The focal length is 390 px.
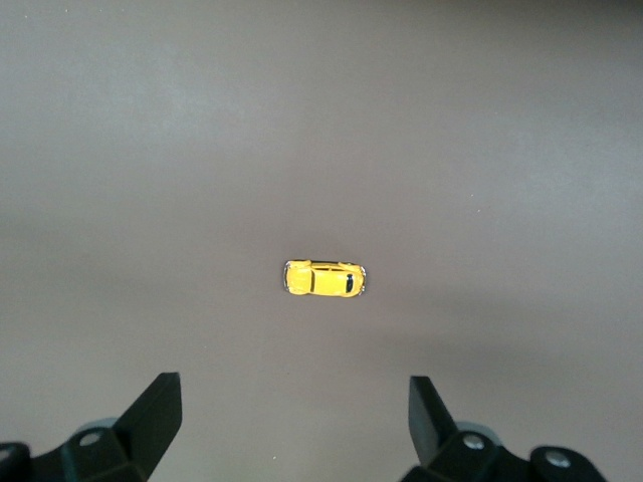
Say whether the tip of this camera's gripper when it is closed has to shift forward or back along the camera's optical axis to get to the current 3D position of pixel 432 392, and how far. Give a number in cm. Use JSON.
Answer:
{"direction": "back", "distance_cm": 3.1}

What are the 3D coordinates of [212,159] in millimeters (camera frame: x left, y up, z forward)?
(153, 115, 533)

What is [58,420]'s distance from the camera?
59.7 cm

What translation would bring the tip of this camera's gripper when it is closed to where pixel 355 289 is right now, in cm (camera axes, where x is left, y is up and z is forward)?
(-5.3, -0.5, 36.8)

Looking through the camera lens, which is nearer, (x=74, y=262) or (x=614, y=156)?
(x=614, y=156)

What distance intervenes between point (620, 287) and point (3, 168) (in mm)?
889

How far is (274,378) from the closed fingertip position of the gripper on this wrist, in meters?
0.444

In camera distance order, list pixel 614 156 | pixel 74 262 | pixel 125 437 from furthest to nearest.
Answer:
pixel 74 262 > pixel 614 156 > pixel 125 437

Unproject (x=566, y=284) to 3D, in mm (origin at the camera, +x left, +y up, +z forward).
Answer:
(-345, -60, 550)

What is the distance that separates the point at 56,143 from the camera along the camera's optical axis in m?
0.534

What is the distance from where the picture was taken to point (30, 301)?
1.867 feet

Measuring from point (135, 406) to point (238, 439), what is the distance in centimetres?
53.9

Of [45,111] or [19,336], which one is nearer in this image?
[45,111]

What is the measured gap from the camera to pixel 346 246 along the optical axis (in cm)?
54.9

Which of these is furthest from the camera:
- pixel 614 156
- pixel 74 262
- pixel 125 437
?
pixel 74 262

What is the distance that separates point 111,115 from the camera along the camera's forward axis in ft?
1.729

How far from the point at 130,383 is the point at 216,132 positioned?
39.7 cm

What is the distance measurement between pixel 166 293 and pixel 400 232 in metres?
0.348

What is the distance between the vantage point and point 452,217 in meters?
0.539

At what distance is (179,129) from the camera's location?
1.732ft

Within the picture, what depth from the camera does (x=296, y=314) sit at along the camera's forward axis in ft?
1.853

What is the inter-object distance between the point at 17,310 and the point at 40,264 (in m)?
0.082

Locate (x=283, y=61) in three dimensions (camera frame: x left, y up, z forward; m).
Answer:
(0.053, 0.240, 0.512)

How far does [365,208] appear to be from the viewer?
0.540 m

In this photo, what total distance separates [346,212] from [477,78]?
0.248 metres

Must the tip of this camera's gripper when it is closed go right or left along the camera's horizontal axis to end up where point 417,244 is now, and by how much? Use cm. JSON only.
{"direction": "right", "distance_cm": 14.2}

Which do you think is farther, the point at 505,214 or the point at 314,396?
the point at 314,396
